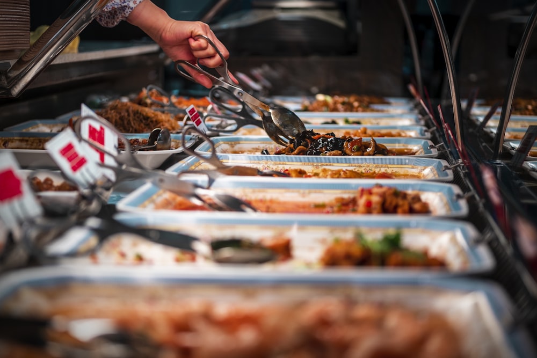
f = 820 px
### How big is the buffet tray near (301, 244) along its longest side? Measure in mm. Format: JSON
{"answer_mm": 421}

### What is the distance between the camera and the serving ladle near (276, 112)? Measure in mm. Format: JSON
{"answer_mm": 1211}

### If you measured the saucy dish near (335, 205) with a tape, what would you get along its longest side? Measure in mm. Format: JSON
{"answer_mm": 305}

### I need the length of the red and white label tag near (98, 138). Measure in mm. Format: JSON
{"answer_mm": 90}

### what depth is the red and white label tag near (98, 138) at
Measure in mm. Format: JSON
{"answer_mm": 907}

